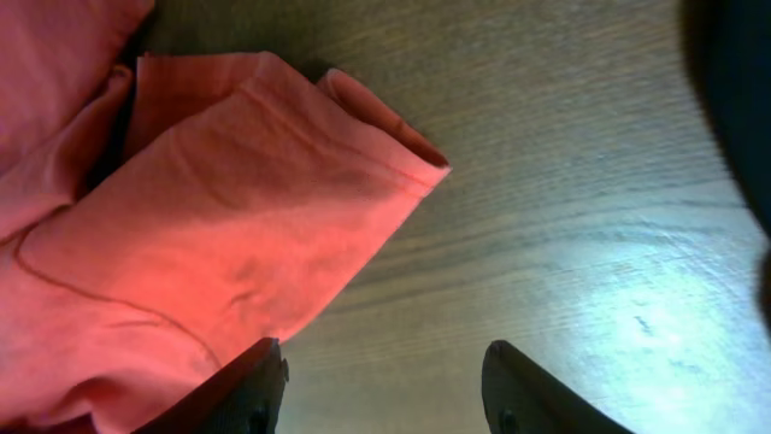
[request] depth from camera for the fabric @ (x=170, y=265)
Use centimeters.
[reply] 14.4 cm
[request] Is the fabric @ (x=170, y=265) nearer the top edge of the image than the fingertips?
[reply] Yes
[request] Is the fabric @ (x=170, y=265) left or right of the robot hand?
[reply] Left
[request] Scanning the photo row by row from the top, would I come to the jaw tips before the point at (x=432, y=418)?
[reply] Yes
